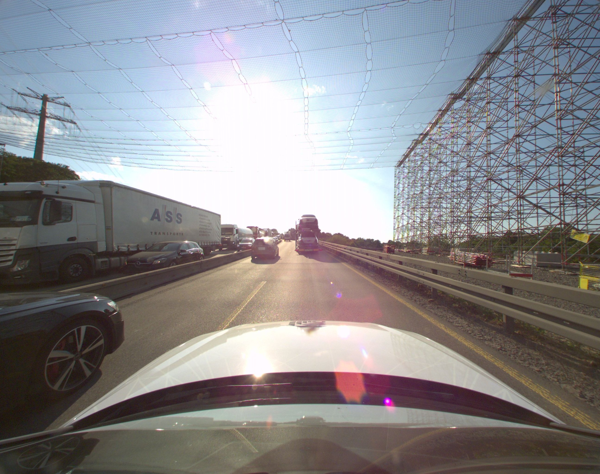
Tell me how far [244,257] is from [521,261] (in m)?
18.6

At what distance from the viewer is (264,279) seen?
822 centimetres

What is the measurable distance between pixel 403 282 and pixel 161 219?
43.3ft

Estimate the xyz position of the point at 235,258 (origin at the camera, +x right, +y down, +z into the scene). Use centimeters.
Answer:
(-480, 159, 1571)

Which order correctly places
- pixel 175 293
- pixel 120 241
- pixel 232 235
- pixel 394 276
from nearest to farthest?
pixel 175 293, pixel 394 276, pixel 120 241, pixel 232 235

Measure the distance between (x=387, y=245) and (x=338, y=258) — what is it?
11090 millimetres

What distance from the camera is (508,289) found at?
3608mm

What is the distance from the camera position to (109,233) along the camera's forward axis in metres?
9.64

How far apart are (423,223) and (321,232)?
16032mm

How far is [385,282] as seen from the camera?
7583 mm

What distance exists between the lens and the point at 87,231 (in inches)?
339

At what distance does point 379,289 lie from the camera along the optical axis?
6.58m

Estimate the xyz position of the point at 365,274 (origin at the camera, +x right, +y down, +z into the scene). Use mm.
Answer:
(2498, 1568, 9174)

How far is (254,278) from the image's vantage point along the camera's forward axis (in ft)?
28.0

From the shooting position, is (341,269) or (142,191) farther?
(142,191)

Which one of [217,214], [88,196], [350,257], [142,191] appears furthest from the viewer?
[217,214]

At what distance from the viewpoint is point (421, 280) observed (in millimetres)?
5581

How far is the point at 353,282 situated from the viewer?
25.1 feet

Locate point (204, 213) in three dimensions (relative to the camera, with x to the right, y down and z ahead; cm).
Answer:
(-856, -188, 1932)

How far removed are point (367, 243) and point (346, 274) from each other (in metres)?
21.7

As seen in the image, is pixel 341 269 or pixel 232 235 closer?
pixel 341 269

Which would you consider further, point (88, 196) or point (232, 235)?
point (232, 235)

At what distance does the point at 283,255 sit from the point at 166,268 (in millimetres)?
12337
